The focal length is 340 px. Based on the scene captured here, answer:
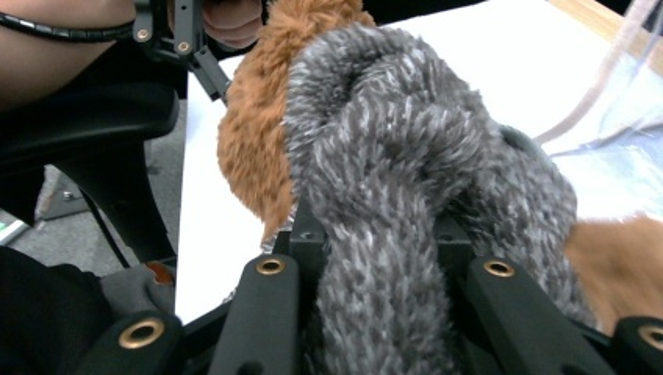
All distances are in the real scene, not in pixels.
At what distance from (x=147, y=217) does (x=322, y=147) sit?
18.96 inches

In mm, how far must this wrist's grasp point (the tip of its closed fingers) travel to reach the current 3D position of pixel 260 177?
67

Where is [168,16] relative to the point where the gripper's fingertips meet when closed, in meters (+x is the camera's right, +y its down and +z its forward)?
(-0.105, -0.107, 0.086)

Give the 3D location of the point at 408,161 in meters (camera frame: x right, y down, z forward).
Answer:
(0.018, -0.006, 0.077)

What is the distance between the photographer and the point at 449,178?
0.08 meters

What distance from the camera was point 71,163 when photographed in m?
0.37

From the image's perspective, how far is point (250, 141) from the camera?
16.5 cm

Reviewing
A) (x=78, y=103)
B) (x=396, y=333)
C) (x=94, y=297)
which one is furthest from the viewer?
(x=78, y=103)

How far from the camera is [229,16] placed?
0.793 feet

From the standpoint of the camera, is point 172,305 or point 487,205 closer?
point 487,205

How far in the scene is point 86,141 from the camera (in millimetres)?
342

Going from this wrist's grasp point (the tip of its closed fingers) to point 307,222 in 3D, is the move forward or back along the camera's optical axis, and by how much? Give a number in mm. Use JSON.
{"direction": "back", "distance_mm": 29}

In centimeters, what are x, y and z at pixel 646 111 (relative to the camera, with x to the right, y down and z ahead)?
(30.4, -7.3, 32.6)

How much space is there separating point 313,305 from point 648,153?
0.36 metres

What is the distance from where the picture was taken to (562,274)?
0.287 feet

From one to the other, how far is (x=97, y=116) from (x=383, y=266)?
39.0 cm

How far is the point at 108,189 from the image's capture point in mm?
421

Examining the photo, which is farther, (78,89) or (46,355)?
(78,89)

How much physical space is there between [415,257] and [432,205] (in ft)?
0.06

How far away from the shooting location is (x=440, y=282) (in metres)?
0.07

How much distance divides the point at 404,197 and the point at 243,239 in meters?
0.23

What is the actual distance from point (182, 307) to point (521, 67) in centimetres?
42.5

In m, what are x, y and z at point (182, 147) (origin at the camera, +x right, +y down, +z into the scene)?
(-0.609, -0.162, 1.385)

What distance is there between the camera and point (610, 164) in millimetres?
292

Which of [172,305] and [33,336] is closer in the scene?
[33,336]

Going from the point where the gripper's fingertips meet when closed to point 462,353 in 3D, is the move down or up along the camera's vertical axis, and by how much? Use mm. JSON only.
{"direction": "down", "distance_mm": 28}

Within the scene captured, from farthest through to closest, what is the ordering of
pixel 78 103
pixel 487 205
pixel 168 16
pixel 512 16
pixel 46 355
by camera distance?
pixel 512 16 > pixel 78 103 > pixel 46 355 > pixel 168 16 > pixel 487 205
